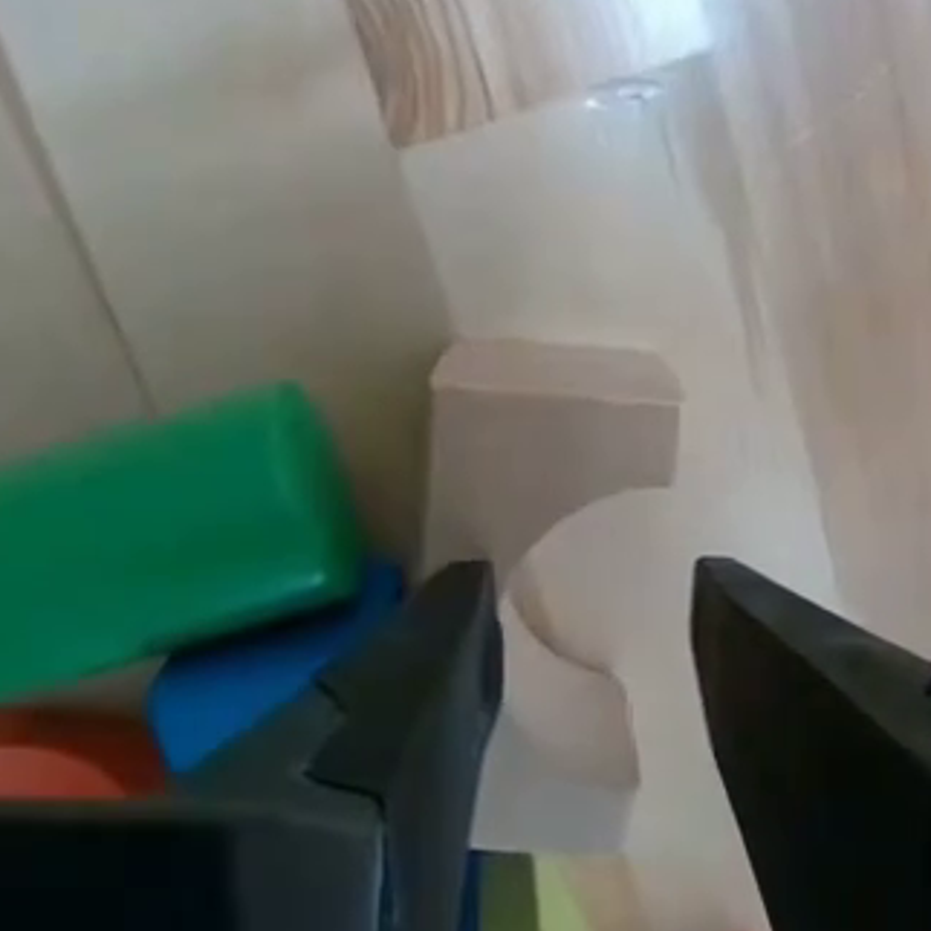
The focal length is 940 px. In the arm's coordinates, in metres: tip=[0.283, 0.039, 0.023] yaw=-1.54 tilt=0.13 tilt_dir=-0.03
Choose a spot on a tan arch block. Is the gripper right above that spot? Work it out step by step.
Tan arch block: pixel (553, 507)
Spot straight below the gripper: (578, 524)
Offset right in the image ≈ -0.006 m
Offset up in the image ≈ 0.011 m
Image right, in the arm's axes = (cos(yaw), sin(yaw)) = (cos(-1.54), sin(-1.54)) = (0.031, -1.000)
Image up, in the arm's axes = (-sin(yaw), cos(yaw)) = (1.000, 0.031)
Move = offset right × image right + offset up × image up = -0.006 × (0.031, -1.000) + 0.011 × (1.000, 0.031) = (0.011, 0.006) m
New position = tip + move = (0.283, 0.039) + (0.011, 0.006) = (0.294, 0.045) m
Distance to move = √(0.011² + 0.006²) = 0.013 m
Lined up (within 0.02 m)? 0.013 < 0.02, so yes
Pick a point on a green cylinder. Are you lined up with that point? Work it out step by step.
Green cylinder: pixel (76, 559)
Spot straight below the gripper: (578, 524)
Offset right in the image ≈ -0.062 m
Offset up in the image ≈ 0.004 m
Image right, in the arm's axes = (cos(yaw), sin(yaw)) = (cos(-1.54), sin(-1.54)) = (0.031, -1.000)
Image up, in the arm's axes = (-sin(yaw), cos(yaw)) = (1.000, 0.031)
Move = offset right × image right + offset up × image up = -0.062 × (0.031, -1.000) + 0.004 × (1.000, 0.031) = (0.002, 0.062) m
New position = tip + move = (0.283, 0.039) + (0.002, 0.062) = (0.285, 0.101) m
Distance to move = √(0.002² + 0.062²) = 0.062 m
Lined up (within 0.02 m)? 0.062 ≥ 0.02, so no
